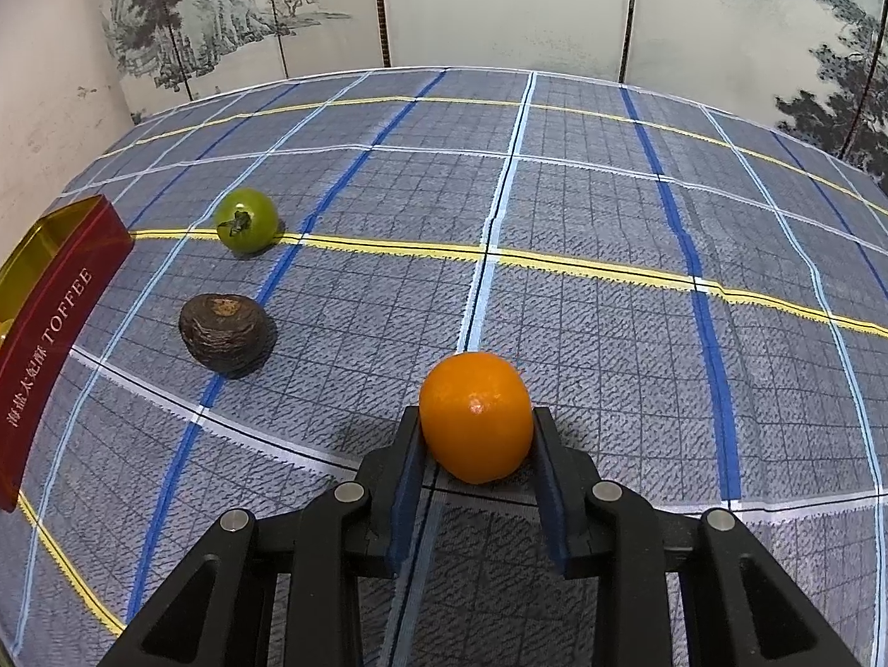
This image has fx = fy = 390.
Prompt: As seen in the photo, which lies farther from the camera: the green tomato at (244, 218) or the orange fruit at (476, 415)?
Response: green tomato

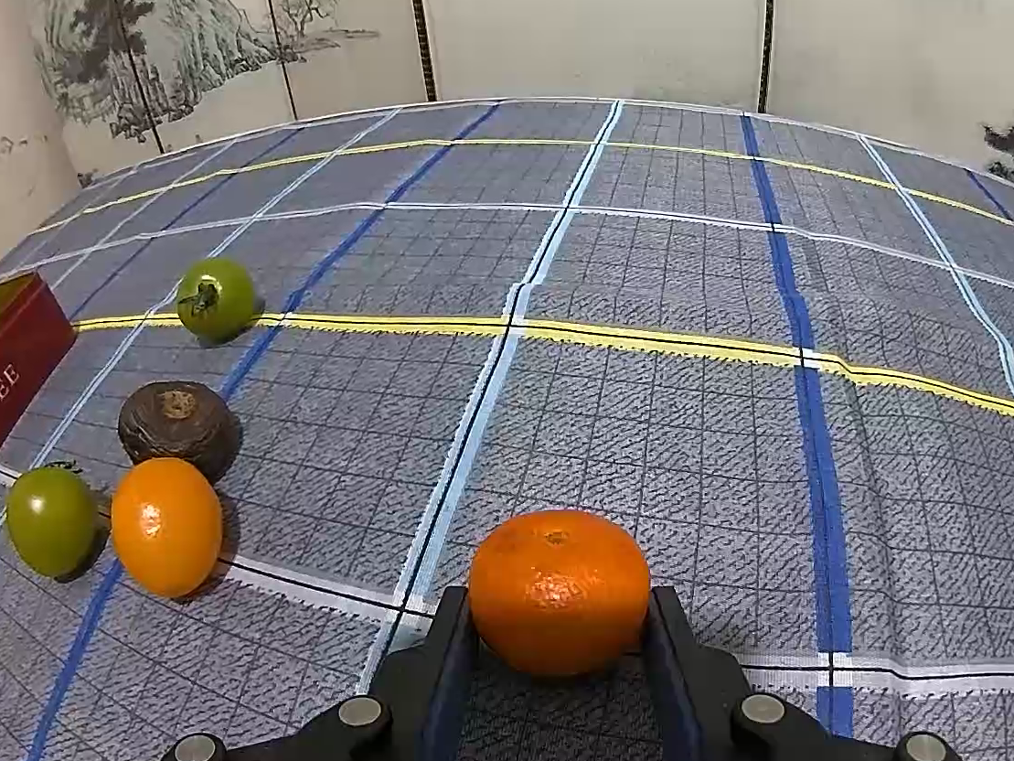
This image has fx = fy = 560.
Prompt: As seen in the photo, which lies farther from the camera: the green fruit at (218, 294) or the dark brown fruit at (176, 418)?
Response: green fruit

